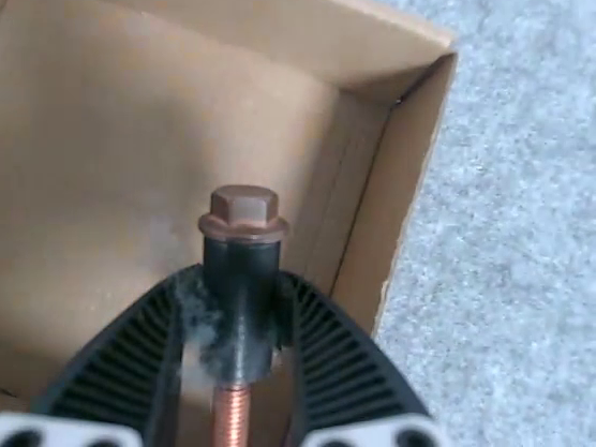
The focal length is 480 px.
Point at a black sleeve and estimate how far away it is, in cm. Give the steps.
Pixel: (237, 330)
Opposite edges: (236, 385), (242, 244)
Size in the image = sqrt((242 - 236)**2 + (385 - 244)**2) = 141 px
True size ~ 3.3 cm
Distance = focal length * true size / size in the image = 480 * 3.3 / 141 = 11.2 cm
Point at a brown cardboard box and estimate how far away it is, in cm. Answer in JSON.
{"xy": [382, 40], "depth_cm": 14.9}
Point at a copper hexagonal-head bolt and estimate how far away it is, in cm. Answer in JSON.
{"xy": [243, 213], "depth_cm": 10.9}
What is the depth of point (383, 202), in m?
0.162
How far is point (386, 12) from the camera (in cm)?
14.0
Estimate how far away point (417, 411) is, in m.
0.080
